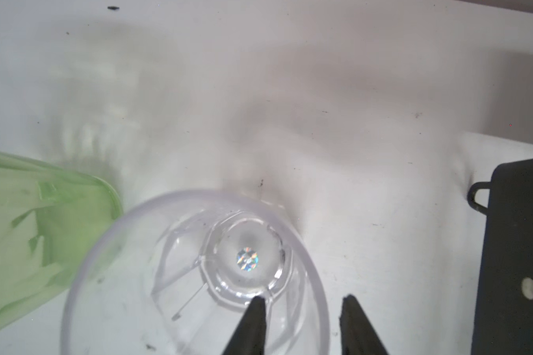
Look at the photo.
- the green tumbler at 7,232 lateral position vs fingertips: Left 11 centimeters
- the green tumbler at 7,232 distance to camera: 10 centimeters
